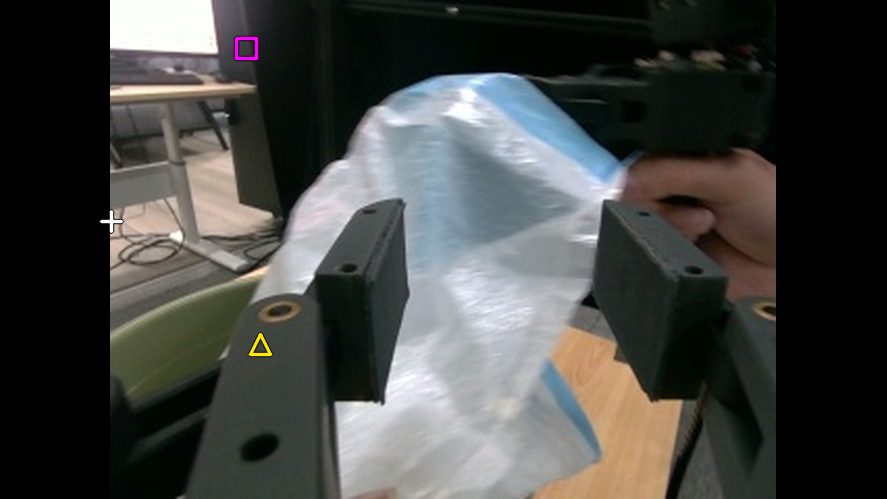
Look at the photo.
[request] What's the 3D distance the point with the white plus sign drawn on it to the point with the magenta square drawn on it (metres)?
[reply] Approximately 1.23 metres.
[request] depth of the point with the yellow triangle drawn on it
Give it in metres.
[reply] It's roughly 0.07 metres from the lens.
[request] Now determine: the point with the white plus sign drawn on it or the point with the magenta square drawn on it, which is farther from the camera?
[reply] That's the point with the white plus sign drawn on it.
